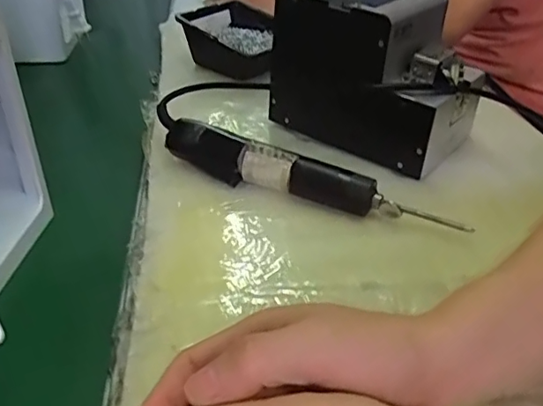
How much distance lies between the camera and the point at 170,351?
34.7 centimetres

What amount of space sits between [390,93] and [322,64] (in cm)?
7.2

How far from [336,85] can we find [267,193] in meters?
0.122

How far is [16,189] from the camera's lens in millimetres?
496

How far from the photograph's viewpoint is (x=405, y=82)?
20.14 inches

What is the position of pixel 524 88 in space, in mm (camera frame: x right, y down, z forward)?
(464, -210, 1001)

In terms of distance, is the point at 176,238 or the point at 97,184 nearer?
the point at 176,238

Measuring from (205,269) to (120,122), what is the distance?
63.5 cm

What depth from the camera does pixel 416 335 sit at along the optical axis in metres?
0.237

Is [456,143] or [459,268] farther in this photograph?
[456,143]

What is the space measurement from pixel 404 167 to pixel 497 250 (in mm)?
124

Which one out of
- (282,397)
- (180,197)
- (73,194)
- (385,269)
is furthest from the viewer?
(73,194)

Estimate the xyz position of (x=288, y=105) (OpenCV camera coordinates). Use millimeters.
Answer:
(17, -98, 548)

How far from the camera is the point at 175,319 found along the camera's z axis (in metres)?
0.368

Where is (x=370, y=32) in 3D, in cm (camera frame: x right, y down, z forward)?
(8.7, -14.9, 47.7)

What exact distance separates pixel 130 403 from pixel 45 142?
681mm

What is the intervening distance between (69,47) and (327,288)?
576 mm

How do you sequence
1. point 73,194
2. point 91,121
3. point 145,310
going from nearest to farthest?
1. point 145,310
2. point 91,121
3. point 73,194

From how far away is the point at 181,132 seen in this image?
503 millimetres

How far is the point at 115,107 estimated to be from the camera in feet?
3.015

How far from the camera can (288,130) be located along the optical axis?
574mm

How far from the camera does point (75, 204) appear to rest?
110.2 cm

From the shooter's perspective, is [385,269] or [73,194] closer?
[385,269]
